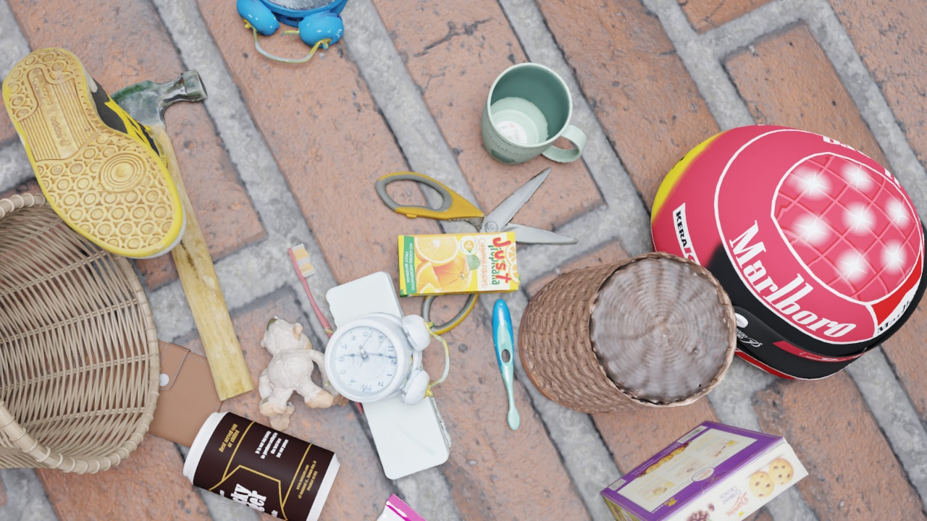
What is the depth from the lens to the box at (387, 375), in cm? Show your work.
Edge pixels: (354, 280), (418, 472)
Actual size across the line of sight ≈ 20.1 cm
Apparent size = √((418 − 354)² + (472 − 280)²) = 202 px
Focal length ≈ 660 px
Depth = focal length × actual size / apparent size = 660 × 20.1 / 202 = 65.7 cm
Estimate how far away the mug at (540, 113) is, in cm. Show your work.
Edge pixels: (481, 134), (585, 135)
Actual size across the line of sight ≈ 10.7 cm
Apparent size = √((585 − 481)² + (135 − 134)²) = 104 px
Depth = focal length × actual size / apparent size = 660 × 10.7 / 104 = 67.9 cm
